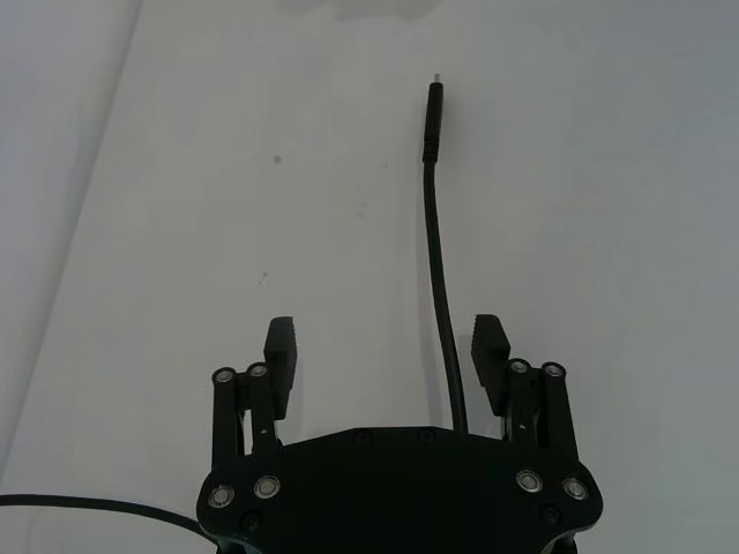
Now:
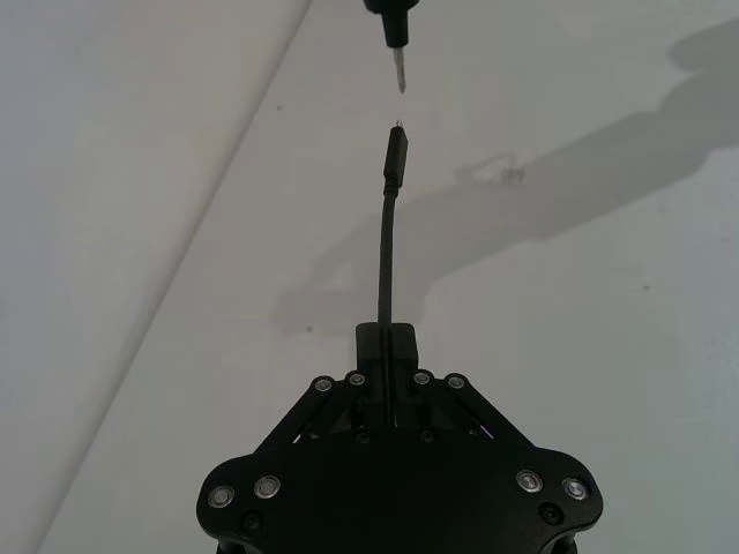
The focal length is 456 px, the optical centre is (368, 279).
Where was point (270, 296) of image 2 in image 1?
[222, 110]
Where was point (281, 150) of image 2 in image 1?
out of view
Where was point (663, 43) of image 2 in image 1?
out of view
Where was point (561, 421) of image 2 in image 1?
[622, 272]
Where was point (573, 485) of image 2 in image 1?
on the gripper
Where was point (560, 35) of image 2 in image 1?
out of view
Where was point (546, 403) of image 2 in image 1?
[601, 246]
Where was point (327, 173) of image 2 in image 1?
out of view
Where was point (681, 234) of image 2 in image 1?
out of view
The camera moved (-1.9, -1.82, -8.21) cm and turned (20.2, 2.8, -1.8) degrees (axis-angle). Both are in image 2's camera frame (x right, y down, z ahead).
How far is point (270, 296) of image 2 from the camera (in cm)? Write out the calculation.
Same point in image 1: (222, 110)
Lens distortion: small
Without the rotation = (222, 110) rotated by (-20.2, -2.8, 1.8) degrees = (210, 272)
Shift in x = 210 - 270 = -60 px
Pixels from centre = 210 - 368 = -158 px
Depth = (focal length * move right - pixels from centre * move ahead) / shift = (456 * (-1.9) - (-158) * (-8.21)) / (-60) = (-866.4 - 1297.18) / (-60) = -2163.58 / (-60) = 36.1 cm
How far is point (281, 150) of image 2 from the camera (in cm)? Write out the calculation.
Same point in image 1: out of view, so can't triangulate
Depth ≈ 45.1 cm
